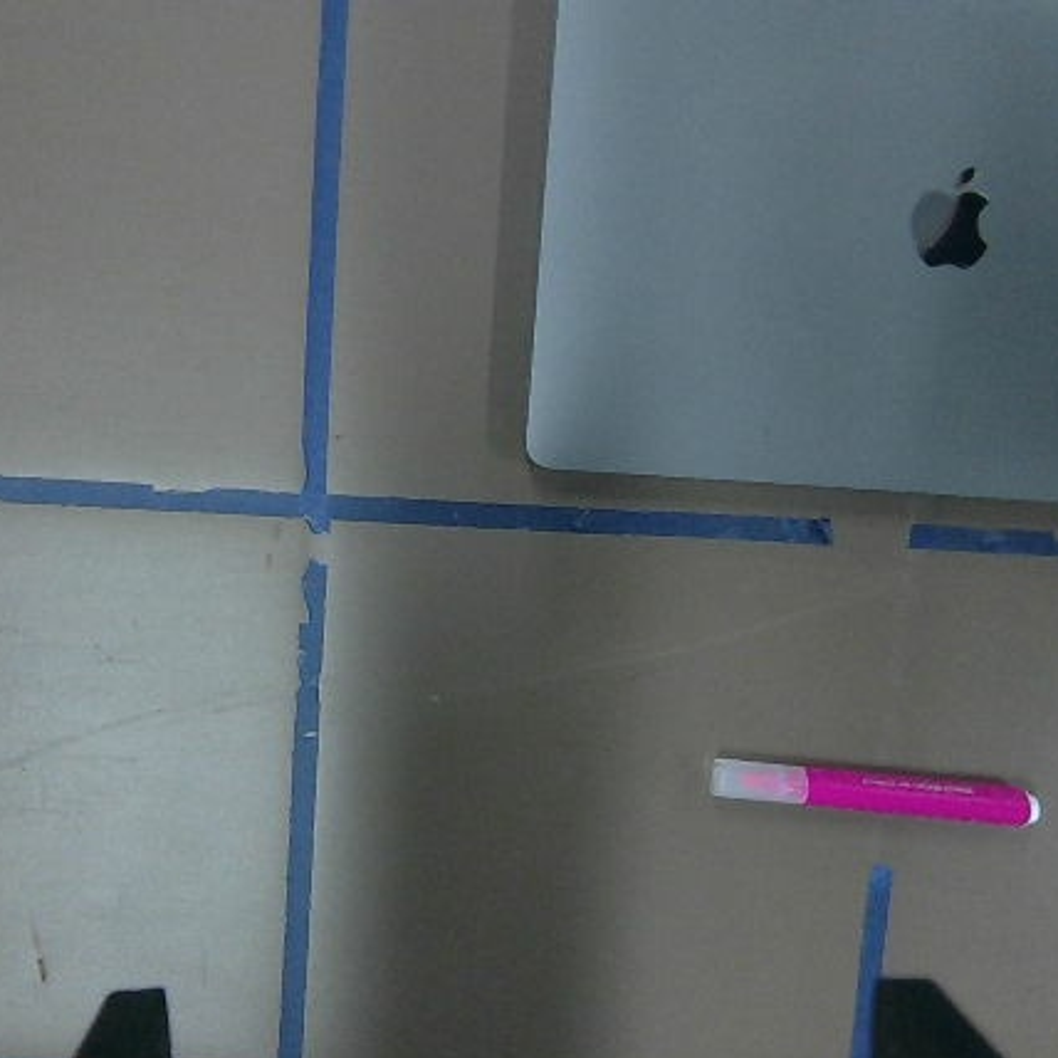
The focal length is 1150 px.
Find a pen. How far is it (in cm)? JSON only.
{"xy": [876, 794], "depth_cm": 46.4}
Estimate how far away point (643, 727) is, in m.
0.467
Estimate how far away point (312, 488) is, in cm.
45.0
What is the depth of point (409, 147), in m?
0.435
